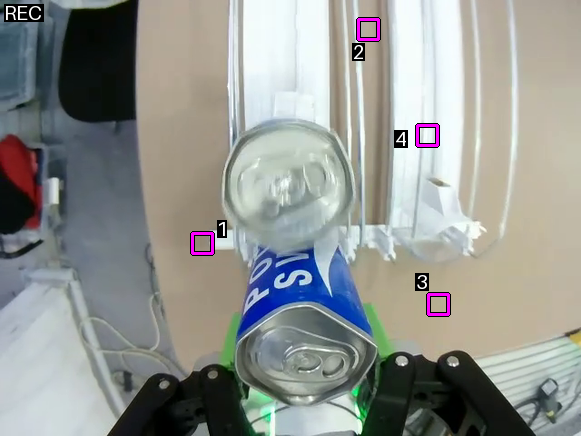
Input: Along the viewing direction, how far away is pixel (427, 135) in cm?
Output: I'd estimate 24.9 centimeters.
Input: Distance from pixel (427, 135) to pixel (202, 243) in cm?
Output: About 21.2 centimeters.
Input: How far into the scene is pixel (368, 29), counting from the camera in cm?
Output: 22.2 centimeters or so.
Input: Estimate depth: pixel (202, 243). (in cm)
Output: Pixel (202, 243) sits about 27.8 centimeters away.
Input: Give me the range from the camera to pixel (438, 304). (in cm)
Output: Its depth is about 31.5 centimeters.
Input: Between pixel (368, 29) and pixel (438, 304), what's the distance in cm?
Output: Best guess: 26.9 centimeters.
